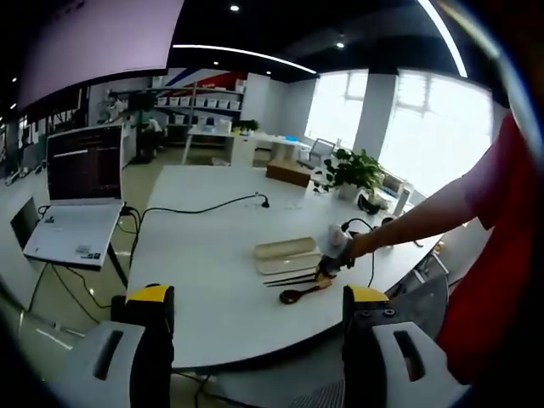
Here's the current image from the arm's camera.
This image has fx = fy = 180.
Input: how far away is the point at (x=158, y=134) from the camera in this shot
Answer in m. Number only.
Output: 3.906
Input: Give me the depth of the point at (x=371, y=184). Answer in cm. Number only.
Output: 104.5
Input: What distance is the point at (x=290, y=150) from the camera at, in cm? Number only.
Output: 360.7
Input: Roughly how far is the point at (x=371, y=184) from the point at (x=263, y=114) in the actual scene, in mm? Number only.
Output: 5280
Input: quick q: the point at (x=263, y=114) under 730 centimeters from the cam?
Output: yes
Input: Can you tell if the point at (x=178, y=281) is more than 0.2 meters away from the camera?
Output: yes
